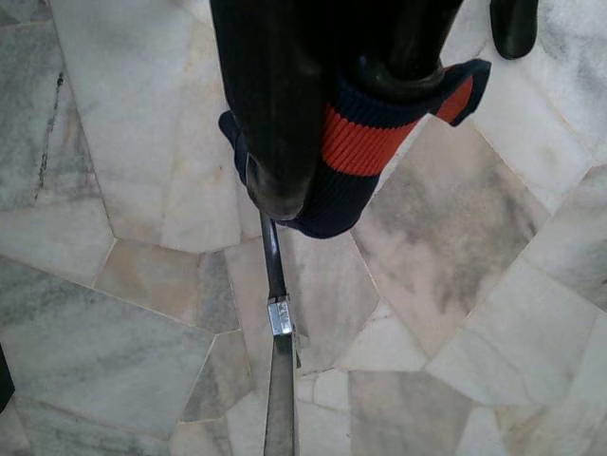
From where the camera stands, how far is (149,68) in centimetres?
61.6

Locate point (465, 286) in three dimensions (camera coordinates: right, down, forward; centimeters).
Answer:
(31.5, 10.2, 72.9)

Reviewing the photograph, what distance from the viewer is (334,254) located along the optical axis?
2.308 feet

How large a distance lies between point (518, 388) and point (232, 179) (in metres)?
0.730

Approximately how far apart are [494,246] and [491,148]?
0.595 ft

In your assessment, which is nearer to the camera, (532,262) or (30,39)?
(30,39)

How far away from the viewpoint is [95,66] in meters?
0.613

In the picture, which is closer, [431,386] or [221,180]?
[221,180]

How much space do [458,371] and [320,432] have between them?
0.317 metres

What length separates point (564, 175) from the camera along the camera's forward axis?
0.681 metres

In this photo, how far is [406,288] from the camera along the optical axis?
726 millimetres

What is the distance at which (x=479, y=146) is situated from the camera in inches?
26.10

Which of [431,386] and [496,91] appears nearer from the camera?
[496,91]

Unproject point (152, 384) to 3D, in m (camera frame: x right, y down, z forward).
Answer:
(-0.299, 0.303, 0.761)

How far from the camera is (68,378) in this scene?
750 millimetres

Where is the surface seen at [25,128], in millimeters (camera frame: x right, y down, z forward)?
(-460, -174, 632)

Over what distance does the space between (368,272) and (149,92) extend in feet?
1.612

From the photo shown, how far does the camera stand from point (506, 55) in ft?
2.024

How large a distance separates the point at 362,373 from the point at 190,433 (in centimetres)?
38.3

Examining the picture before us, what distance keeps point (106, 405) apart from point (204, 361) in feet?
0.741

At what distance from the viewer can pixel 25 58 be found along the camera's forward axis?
60.8 centimetres
